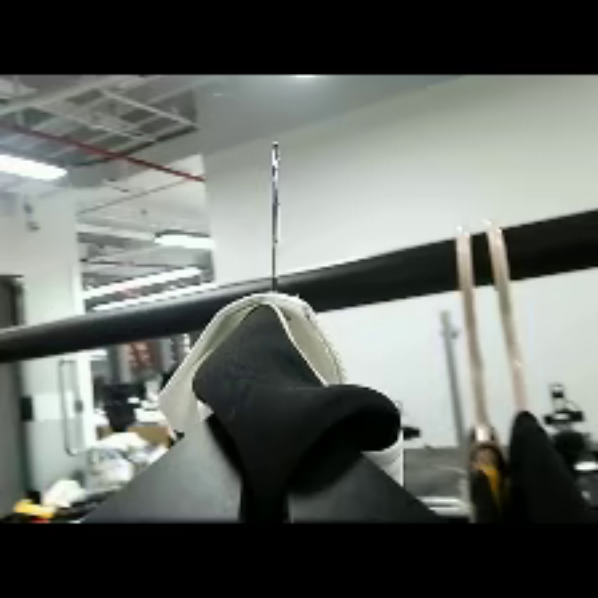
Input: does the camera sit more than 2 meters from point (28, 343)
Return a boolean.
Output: false
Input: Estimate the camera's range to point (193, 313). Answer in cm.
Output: about 79.5 centimeters
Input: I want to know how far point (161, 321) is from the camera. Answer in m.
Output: about 0.820 meters
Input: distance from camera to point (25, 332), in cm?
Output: about 95.3 centimeters
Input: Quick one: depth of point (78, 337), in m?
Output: about 0.893 meters
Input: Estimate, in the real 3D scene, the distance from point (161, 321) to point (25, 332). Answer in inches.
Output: about 10.6 inches
